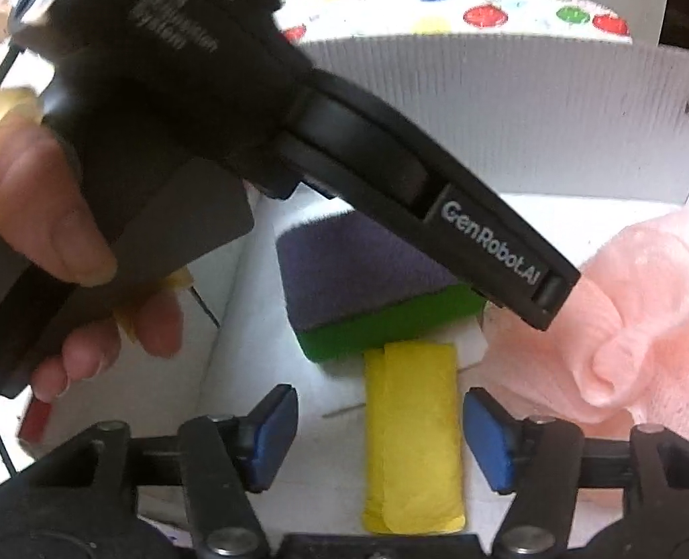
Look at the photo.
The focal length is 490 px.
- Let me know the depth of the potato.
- I can't spot any potato.
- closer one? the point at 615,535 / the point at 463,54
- the point at 615,535
